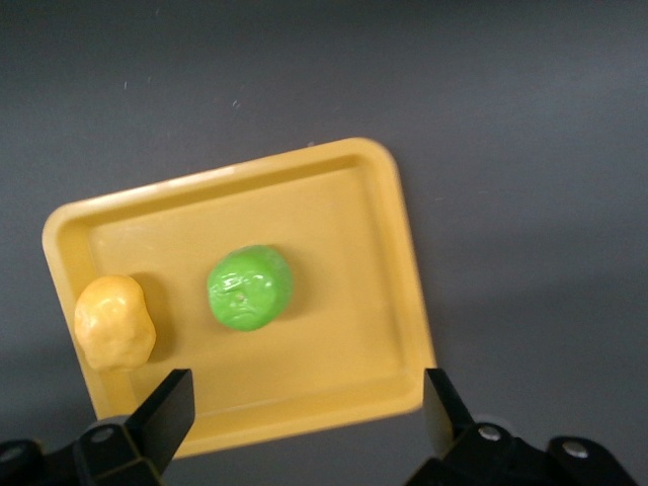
How far into the scene is the surface at (42, 406), counting from the camera? (in centimeters) Reply in plain English.
The surface at (42, 406) sits about 40.3 centimetres away.
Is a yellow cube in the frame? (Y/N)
N.
What's the camera depth reading for the apple? (in centimeters) Reply in plain English. (Use 'can't see it' if it's out of view.)
I'd estimate 31.2 centimetres.
At which pixel can you see the tray, and how far away, in centimeters? (Use 'can't see it' if it's out of view.)
(334, 218), 38.0 centimetres
Taking 20 centimetres as the threshold, is the surface at (6, 251) beyond it from the camera? (Y/N)
Y.
